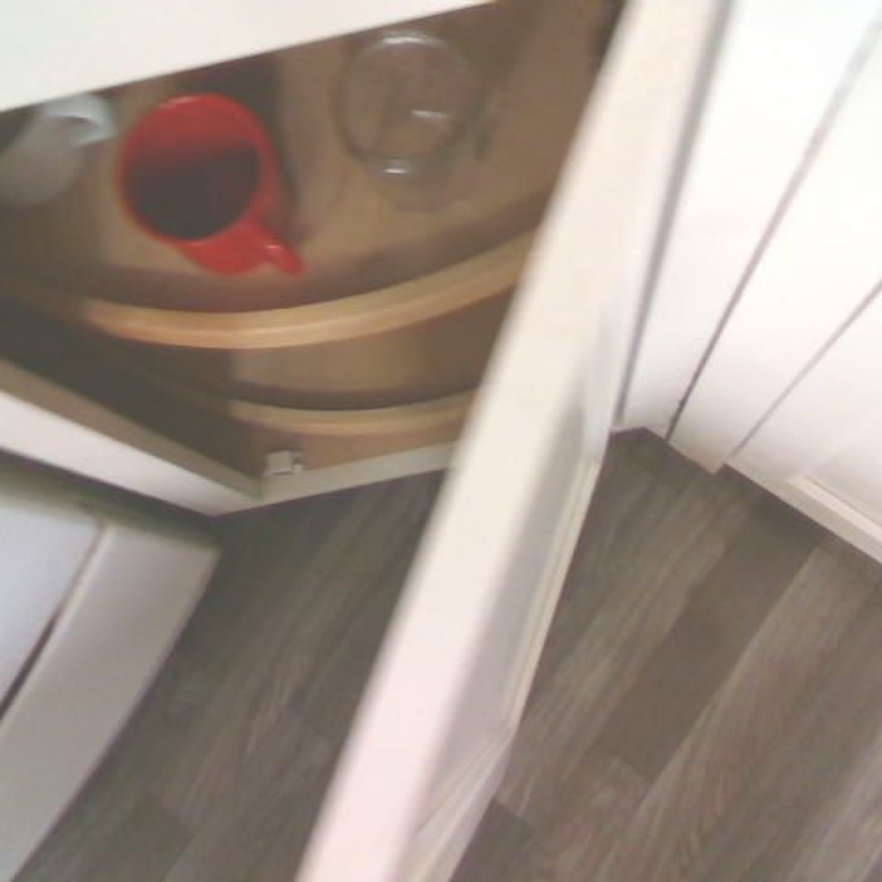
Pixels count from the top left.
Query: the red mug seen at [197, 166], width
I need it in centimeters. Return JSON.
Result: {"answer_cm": 8.9}
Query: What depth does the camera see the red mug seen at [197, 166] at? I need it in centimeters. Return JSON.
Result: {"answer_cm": 68.8}
